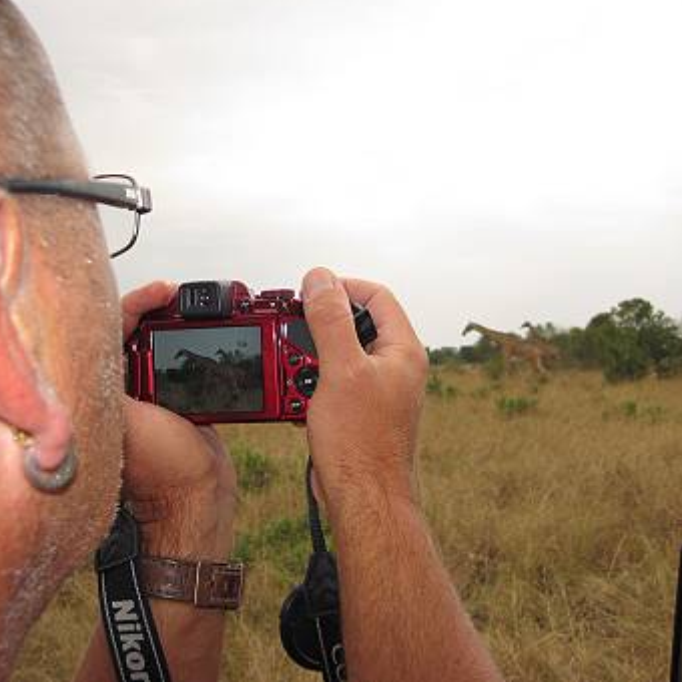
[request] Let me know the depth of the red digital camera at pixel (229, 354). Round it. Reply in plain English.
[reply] The red digital camera at pixel (229, 354) has a depth from the camera of 67 cm.
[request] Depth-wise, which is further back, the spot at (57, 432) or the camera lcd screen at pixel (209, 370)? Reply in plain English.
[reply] Of the spot at (57, 432) and the camera lcd screen at pixel (209, 370), the one sitting further away is the camera lcd screen at pixel (209, 370).
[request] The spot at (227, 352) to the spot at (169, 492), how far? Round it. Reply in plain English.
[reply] The segment joining the spot at (227, 352) and the spot at (169, 492) has a length of 8 cm.
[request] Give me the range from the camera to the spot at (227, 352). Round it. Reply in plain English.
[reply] From the viewpoint of this photo, the spot at (227, 352) is 67 cm away.
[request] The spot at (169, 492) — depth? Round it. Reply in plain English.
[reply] The depth of the spot at (169, 492) is 66 cm.
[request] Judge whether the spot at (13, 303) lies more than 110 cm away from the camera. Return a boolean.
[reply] false
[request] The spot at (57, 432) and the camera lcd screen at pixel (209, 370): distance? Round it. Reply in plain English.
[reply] The direct distance between the spot at (57, 432) and the camera lcd screen at pixel (209, 370) works out to 24 cm.
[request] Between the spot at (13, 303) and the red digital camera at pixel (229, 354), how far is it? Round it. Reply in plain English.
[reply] The estimated distance from the spot at (13, 303) to the red digital camera at pixel (229, 354) is 25 cm.
